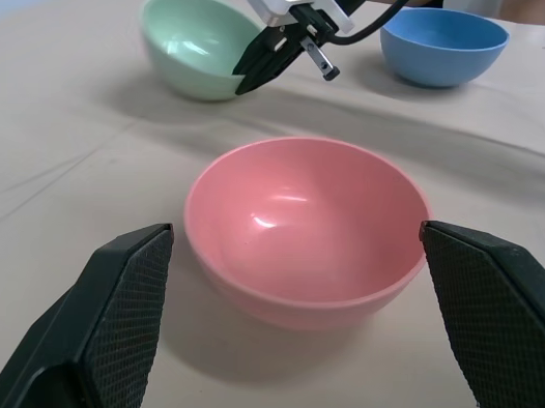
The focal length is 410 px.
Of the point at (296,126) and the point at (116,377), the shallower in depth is the point at (116,377).
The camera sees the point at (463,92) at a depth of 44.9 centimetres.
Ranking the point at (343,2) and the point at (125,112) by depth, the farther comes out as the point at (125,112).
